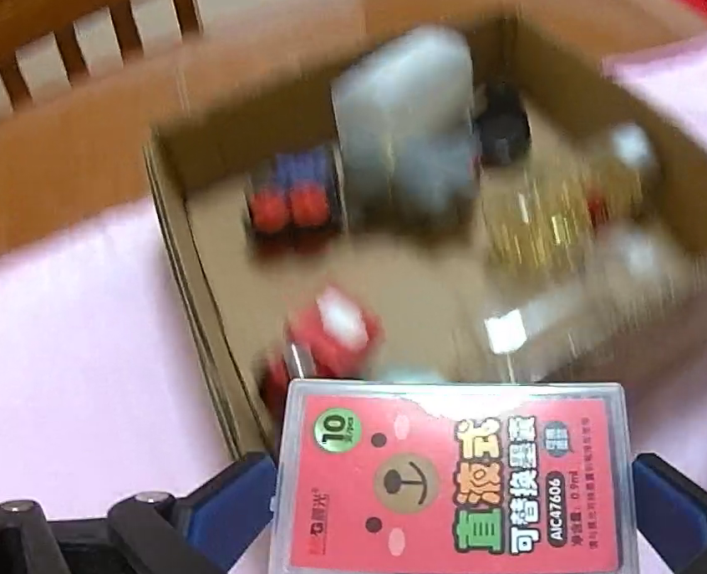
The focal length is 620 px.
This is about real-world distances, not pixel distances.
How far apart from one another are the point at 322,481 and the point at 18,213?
397 millimetres

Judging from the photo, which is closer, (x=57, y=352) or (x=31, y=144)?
(x=57, y=352)

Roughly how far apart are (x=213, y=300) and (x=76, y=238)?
14.3cm

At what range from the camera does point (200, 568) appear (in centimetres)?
7.6

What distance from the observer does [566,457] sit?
0.131m

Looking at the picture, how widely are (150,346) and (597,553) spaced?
26.5 cm

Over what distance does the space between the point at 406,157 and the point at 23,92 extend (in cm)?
65.5

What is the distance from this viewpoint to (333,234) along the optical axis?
342mm

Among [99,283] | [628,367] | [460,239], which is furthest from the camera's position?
[99,283]

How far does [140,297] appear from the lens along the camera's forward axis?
0.350m

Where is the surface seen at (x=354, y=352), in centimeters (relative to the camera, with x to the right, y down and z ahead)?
(0.0, 2.5, 23.6)

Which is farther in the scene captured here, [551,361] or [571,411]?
[551,361]

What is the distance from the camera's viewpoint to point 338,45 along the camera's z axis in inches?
19.90

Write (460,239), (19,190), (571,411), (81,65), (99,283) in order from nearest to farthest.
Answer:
(571,411)
(460,239)
(99,283)
(19,190)
(81,65)

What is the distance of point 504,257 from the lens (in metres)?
0.298

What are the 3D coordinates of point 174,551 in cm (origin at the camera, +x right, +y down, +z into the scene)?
(-2.6, 3.6, 8.0)

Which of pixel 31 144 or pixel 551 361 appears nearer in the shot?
pixel 551 361

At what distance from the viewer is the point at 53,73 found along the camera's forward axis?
1.302 meters

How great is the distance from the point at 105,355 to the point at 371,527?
0.797 feet

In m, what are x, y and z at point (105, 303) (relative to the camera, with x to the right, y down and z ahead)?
(-0.148, 0.009, 0.351)

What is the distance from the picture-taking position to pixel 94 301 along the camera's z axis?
354mm

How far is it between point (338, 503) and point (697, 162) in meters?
0.242

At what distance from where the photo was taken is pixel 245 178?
38.8 centimetres
